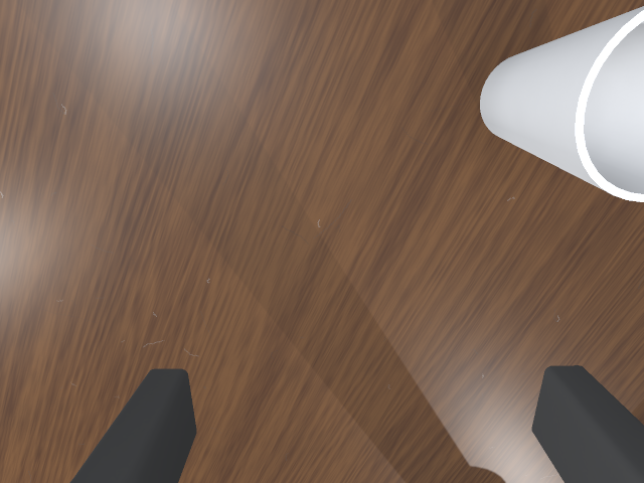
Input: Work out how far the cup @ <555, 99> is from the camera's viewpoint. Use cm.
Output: roughly 15.1 cm
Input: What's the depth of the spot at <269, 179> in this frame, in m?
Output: roughly 0.249 m
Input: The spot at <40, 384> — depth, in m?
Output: roughly 0.297 m
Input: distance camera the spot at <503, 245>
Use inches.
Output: roughly 10.7 in
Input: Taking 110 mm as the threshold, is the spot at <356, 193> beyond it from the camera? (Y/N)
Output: Y
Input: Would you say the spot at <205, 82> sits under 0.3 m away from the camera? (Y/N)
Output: Y
